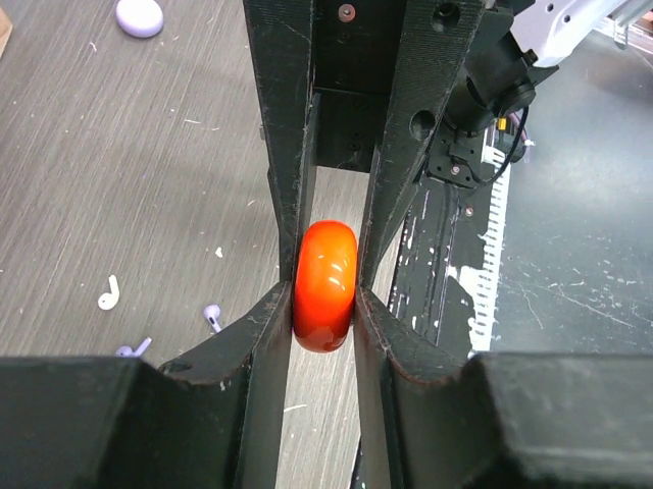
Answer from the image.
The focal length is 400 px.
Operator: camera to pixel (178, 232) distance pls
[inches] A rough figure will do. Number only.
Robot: 16
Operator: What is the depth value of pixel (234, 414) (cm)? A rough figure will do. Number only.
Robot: 6
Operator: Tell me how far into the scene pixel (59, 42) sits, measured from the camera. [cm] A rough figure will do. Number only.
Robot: 43
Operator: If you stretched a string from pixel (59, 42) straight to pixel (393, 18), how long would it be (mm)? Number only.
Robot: 460
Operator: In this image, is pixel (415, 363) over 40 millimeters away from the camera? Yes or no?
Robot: Yes.
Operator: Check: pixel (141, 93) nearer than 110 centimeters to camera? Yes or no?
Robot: Yes.
